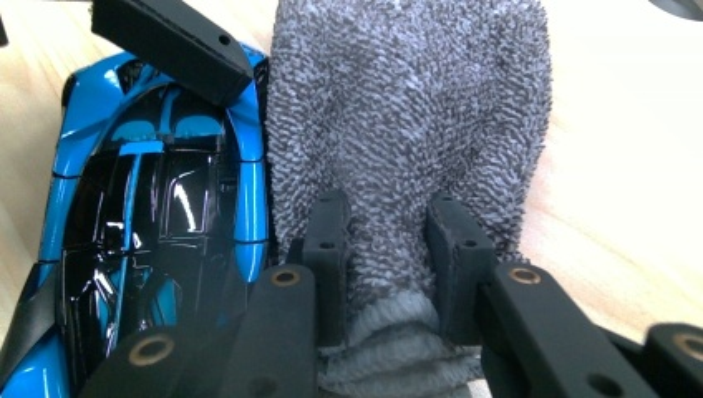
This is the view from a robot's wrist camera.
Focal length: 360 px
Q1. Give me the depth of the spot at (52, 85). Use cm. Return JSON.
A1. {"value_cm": 14.8}

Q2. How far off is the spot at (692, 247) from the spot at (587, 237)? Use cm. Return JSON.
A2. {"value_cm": 3.4}

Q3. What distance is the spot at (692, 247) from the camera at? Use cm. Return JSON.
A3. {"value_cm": 12.1}

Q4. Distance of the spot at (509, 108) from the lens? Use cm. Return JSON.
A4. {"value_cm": 9.5}

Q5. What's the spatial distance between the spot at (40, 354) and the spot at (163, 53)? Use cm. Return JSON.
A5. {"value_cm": 8.1}

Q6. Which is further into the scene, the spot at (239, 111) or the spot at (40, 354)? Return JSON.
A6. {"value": "spot at (239, 111)"}

